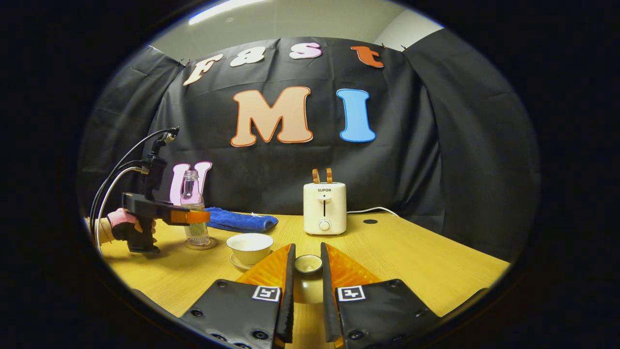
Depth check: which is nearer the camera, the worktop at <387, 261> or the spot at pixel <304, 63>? The worktop at <387, 261>.
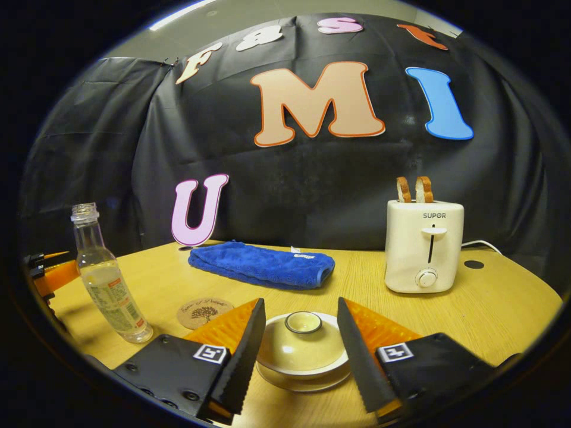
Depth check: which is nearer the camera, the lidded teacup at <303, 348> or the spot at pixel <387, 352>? The spot at pixel <387, 352>.
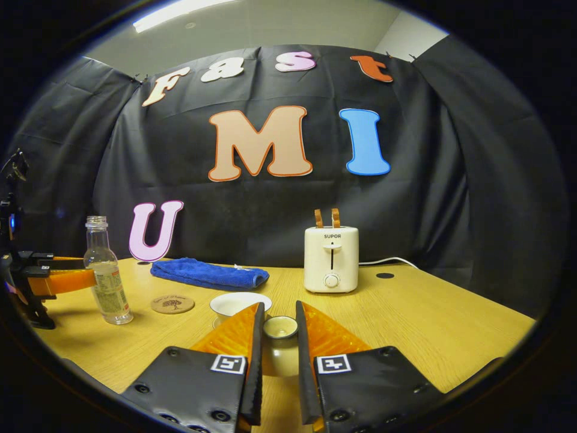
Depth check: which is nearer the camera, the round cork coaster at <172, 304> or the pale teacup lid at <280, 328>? The pale teacup lid.
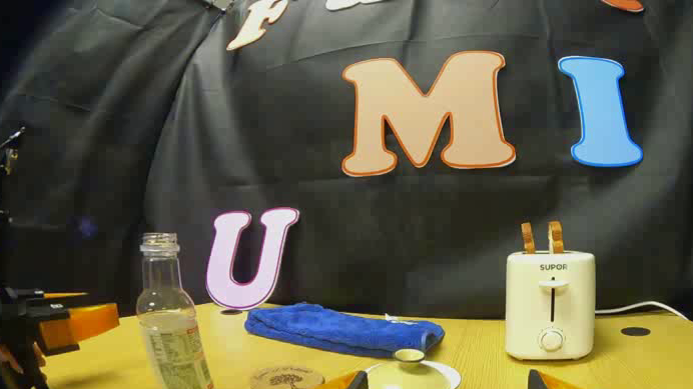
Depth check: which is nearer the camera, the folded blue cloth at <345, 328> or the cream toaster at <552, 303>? The cream toaster.
